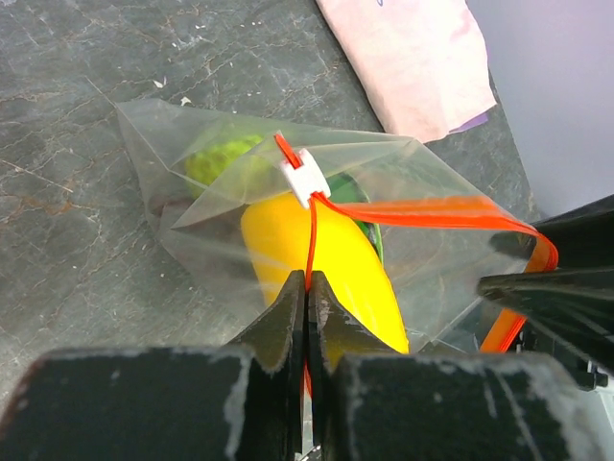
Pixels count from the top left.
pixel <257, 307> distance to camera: 0.34m
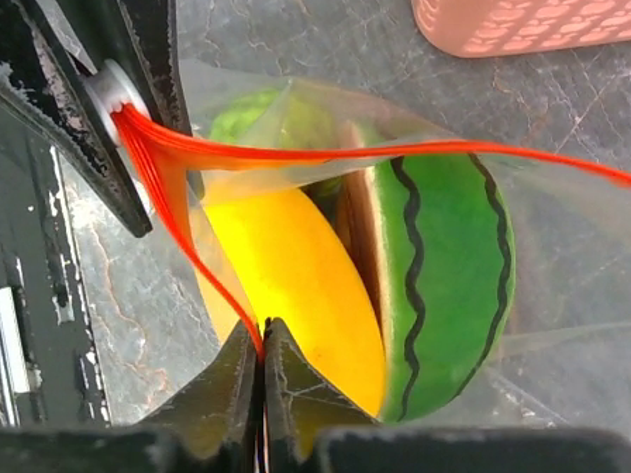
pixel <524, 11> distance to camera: 0.29m
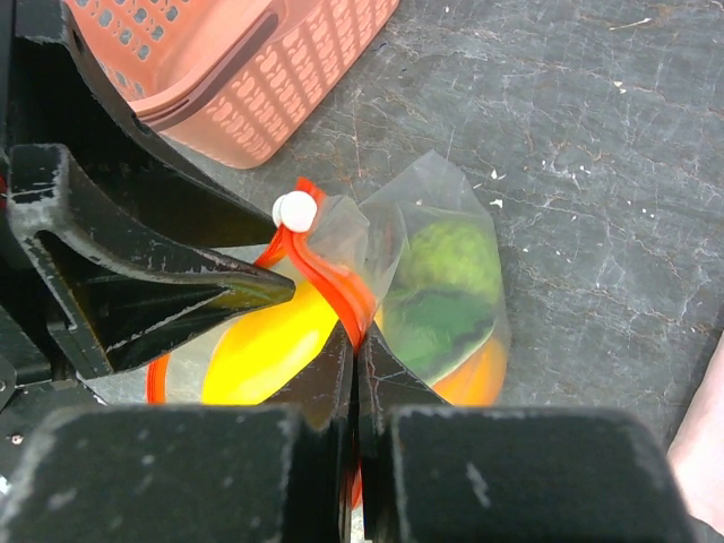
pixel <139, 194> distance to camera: 0.16m
